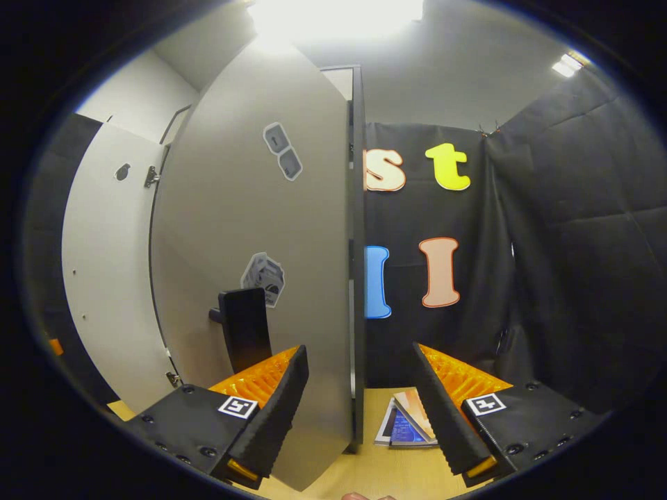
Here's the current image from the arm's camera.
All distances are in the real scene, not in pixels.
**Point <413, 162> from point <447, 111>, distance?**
515 millimetres

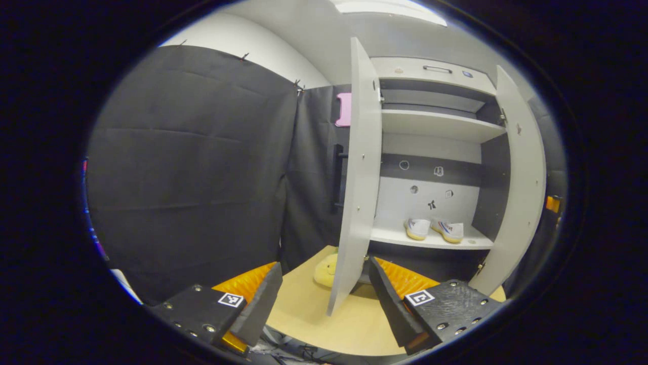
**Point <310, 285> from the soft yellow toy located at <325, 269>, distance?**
138 millimetres

